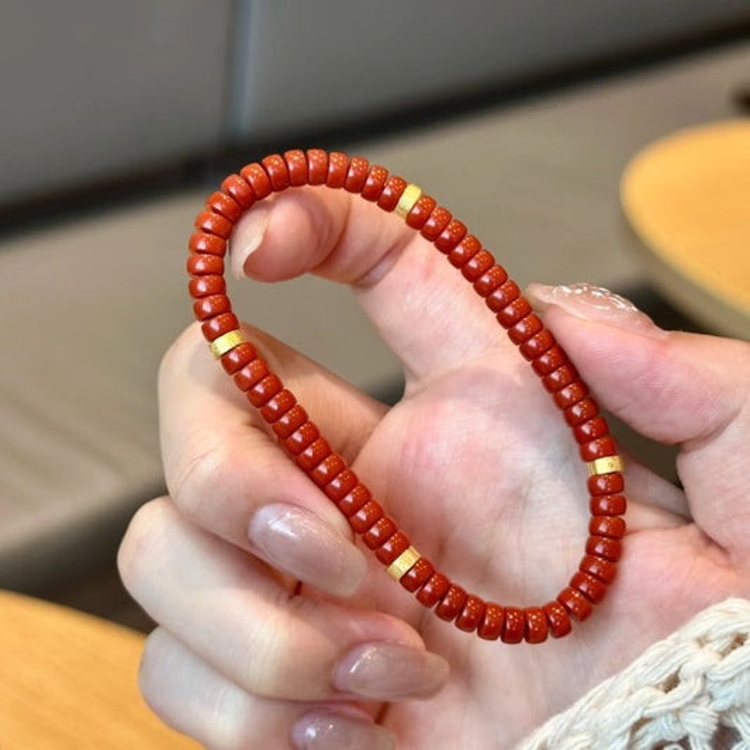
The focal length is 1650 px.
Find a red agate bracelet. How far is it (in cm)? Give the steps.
Pixel: (335, 466)
Opposite edges: (238, 175), (588, 614)
Size in the image = sqrt((588 - 238)^2 + (614 - 175)^2) = 561 px
Actual size: about 7.1 cm
Depth = focal length * actual size / size in the image = 1650 * 7.1 / 561 = 20.9 cm
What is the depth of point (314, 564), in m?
0.20
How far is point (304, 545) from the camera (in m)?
0.20
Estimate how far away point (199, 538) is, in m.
0.21
